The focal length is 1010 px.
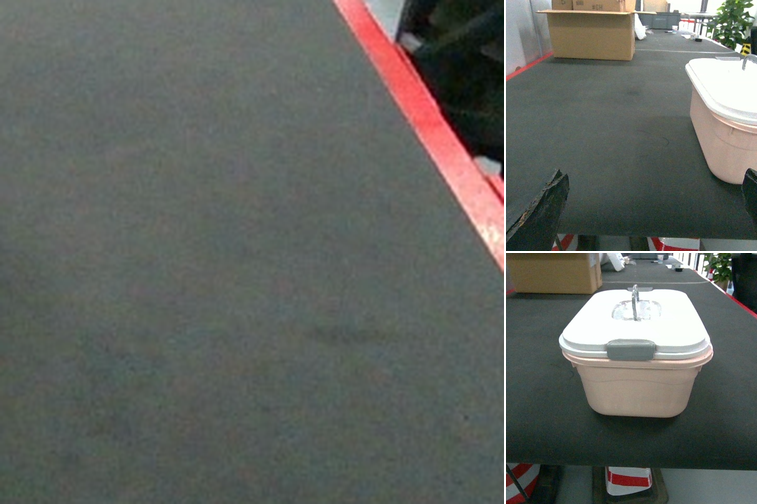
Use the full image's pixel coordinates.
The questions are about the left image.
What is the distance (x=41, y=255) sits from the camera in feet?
1.834

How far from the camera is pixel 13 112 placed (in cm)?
74.2

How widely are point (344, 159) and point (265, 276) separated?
0.563 ft

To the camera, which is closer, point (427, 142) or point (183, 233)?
point (183, 233)

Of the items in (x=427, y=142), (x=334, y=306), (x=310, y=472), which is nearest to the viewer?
(x=310, y=472)

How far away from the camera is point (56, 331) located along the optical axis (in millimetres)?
496

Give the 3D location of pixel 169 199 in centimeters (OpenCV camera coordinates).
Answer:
(-5.3, -3.2, 63.3)

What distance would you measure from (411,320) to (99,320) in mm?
160

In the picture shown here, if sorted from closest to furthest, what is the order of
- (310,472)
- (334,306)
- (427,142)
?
1. (310,472)
2. (334,306)
3. (427,142)

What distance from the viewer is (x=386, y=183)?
679mm

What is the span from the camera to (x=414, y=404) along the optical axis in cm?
47.3

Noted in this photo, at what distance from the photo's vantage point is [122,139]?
712 mm

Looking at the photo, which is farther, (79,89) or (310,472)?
(79,89)

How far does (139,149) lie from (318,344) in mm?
246

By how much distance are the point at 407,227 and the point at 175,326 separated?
181 millimetres

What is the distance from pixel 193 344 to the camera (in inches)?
19.64

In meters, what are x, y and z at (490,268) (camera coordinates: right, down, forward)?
(0.129, 0.010, 0.589)

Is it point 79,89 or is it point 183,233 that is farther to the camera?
point 79,89

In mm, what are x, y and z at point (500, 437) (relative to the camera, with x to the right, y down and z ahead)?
(106, 81, 459)

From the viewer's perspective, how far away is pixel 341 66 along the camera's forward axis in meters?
0.873

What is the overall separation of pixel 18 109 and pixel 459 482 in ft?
1.498

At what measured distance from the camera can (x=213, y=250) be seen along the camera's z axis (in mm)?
581

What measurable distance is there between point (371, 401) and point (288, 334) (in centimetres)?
6.2
